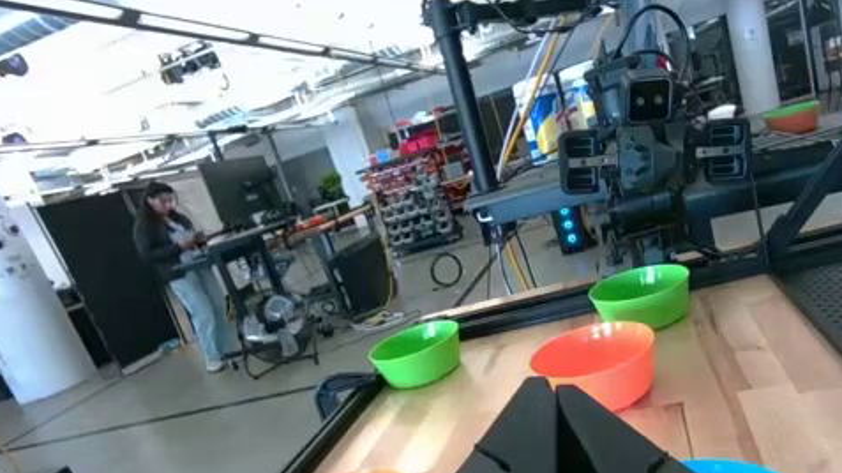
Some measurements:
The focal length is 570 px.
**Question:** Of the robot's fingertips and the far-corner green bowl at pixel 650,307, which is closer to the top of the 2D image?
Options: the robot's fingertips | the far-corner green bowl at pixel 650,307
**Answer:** the far-corner green bowl at pixel 650,307

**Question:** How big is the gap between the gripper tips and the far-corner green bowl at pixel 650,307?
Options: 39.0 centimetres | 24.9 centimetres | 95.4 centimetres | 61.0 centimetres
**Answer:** 39.0 centimetres

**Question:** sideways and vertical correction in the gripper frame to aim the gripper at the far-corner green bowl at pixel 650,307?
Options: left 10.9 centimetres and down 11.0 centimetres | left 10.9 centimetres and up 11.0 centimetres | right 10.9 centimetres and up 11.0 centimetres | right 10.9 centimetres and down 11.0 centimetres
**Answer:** right 10.9 centimetres and down 11.0 centimetres

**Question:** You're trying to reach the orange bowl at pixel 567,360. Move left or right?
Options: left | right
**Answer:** right

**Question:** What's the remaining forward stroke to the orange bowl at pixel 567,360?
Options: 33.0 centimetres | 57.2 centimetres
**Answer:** 33.0 centimetres

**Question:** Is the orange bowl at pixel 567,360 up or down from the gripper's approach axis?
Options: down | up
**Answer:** down

